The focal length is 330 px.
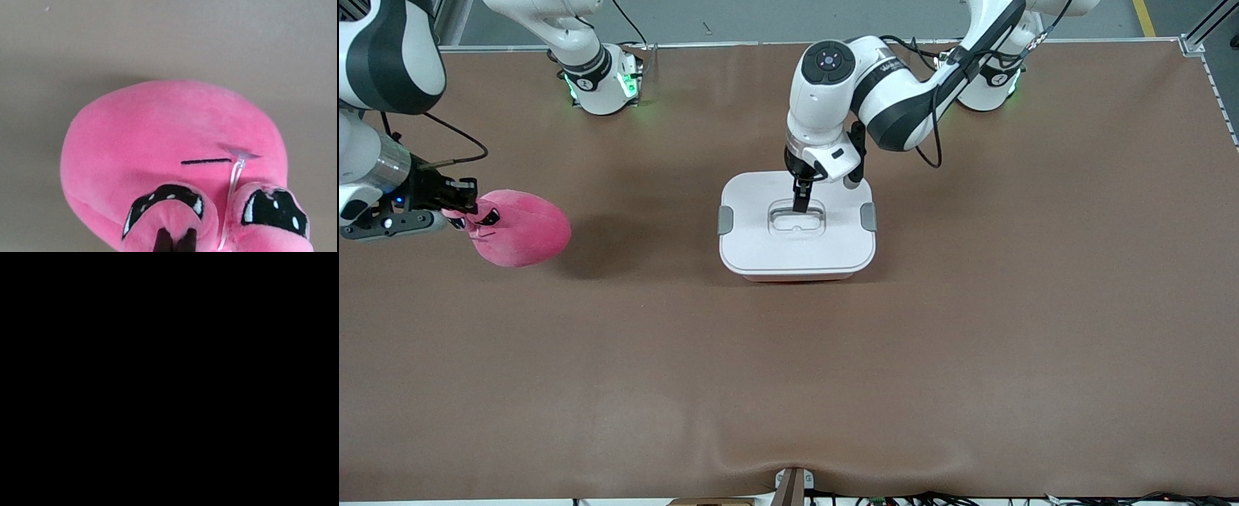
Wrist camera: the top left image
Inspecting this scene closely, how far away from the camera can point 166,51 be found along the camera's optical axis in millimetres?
452

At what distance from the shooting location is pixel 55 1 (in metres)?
0.449

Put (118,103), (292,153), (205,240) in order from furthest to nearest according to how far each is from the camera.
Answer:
(292,153), (118,103), (205,240)

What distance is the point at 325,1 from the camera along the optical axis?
41.5cm

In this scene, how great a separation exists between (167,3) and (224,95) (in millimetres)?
238

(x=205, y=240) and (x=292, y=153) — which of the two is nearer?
(x=205, y=240)

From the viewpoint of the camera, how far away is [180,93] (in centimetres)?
25.3

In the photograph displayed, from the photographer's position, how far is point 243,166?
8.08 inches

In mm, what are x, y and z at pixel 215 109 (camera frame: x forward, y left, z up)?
(235, -34, 12)

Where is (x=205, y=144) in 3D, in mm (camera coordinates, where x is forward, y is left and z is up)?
(216, -25, -12)

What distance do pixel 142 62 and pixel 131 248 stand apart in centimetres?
33.2

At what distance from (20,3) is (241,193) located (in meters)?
0.409

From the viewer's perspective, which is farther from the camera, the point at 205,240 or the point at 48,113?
the point at 48,113

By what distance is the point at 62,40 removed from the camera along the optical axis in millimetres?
462

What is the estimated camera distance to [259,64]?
0.444 meters

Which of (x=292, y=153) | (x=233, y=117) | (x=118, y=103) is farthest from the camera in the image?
(x=292, y=153)

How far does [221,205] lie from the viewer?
195 millimetres

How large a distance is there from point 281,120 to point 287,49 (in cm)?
10.1

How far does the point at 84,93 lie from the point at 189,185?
0.333 meters

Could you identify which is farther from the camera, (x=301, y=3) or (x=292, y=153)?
(x=292, y=153)

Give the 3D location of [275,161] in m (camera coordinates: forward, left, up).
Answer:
(0.211, -0.070, -0.023)

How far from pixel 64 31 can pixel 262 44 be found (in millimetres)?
269

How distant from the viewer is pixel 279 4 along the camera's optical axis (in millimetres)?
422
